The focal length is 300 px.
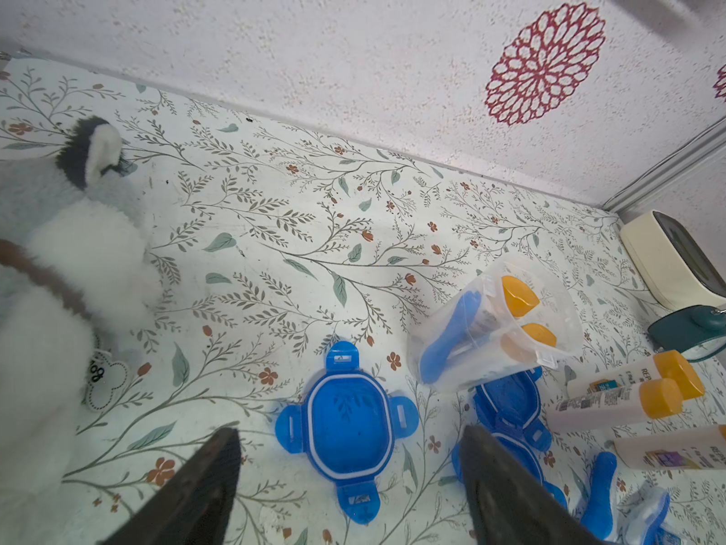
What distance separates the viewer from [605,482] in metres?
0.33

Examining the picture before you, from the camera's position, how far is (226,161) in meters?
0.35

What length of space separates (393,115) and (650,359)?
43.0 cm

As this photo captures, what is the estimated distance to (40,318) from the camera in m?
0.15

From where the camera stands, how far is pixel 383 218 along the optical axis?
40.6 cm

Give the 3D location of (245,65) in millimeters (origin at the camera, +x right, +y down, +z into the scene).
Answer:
(-144, -238, 370)

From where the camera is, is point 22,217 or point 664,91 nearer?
point 22,217

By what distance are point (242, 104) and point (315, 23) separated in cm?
13.4

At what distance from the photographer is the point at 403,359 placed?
0.32 m

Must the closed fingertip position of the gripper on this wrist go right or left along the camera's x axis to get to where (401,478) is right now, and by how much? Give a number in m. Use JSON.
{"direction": "right", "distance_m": 0.034}

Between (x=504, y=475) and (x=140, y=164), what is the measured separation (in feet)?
1.25

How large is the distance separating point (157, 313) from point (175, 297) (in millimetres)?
18

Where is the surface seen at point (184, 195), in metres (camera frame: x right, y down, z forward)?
(-0.182, -0.073, 0.308)

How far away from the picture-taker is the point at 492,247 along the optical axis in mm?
473

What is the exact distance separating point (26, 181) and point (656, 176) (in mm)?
1025

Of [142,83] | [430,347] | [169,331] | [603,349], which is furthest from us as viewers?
[603,349]

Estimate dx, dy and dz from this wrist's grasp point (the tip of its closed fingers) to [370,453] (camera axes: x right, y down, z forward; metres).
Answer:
(0.007, 0.092, 0.162)

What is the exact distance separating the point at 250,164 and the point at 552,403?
1.490 ft

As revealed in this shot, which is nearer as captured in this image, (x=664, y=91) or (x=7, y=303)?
(x=7, y=303)

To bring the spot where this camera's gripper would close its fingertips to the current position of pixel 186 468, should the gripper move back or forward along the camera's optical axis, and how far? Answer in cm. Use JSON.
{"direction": "back", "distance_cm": 2.1}

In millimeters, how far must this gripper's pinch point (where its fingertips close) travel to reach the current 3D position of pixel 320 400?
178

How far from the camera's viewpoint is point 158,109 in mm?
351

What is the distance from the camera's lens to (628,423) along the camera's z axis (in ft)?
0.95

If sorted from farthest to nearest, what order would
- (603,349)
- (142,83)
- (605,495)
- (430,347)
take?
(603,349), (142,83), (605,495), (430,347)

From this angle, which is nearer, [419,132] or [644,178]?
[419,132]

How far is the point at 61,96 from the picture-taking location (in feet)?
1.02

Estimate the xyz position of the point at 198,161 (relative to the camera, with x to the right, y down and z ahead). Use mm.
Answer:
(-182, -115, 335)
